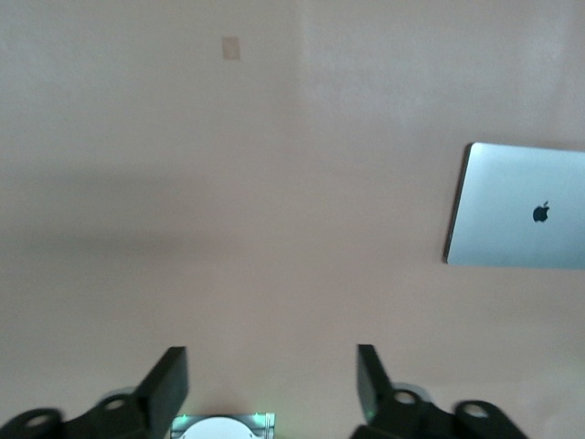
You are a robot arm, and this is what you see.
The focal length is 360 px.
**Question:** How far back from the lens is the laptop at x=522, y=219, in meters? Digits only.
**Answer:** 0.612

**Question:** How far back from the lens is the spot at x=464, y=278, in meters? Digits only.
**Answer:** 0.640

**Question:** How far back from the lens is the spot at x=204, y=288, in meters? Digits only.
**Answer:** 0.594

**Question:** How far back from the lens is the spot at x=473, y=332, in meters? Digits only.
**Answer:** 0.678

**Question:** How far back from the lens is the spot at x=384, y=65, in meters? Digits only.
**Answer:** 0.521

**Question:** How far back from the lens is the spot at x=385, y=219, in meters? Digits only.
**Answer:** 0.591

